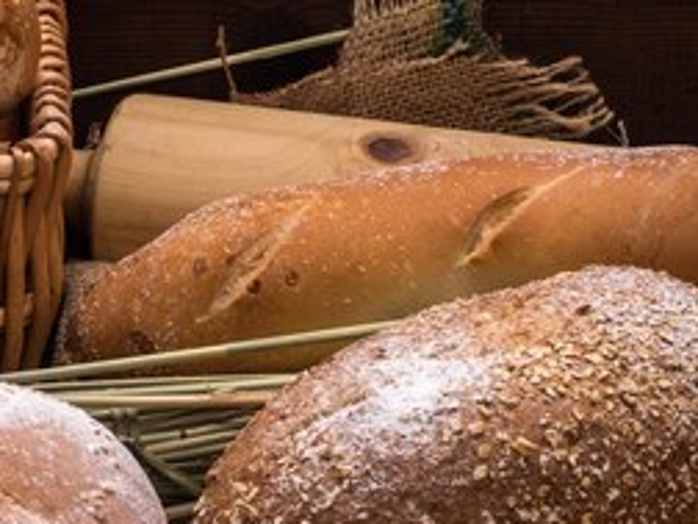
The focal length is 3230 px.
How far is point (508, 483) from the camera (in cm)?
94.7
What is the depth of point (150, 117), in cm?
121.0
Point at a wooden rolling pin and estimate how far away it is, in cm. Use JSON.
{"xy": [325, 145], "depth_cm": 118.7}
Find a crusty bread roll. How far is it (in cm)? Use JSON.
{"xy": [419, 248], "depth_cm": 108.2}
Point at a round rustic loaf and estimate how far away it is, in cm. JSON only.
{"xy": [519, 464], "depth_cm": 94.9}
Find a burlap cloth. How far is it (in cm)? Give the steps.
Position in the image: (444, 62)
Edge pixels: (228, 70), (621, 123)
Size in pixels = √((621 - 228)² + (123 - 70)²) = 397 px
True size ≈ 15.1 cm
Depth = focal length × true size / size in pixels = 3230 × 15.1 / 397 = 122.9 cm
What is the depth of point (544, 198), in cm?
108.5
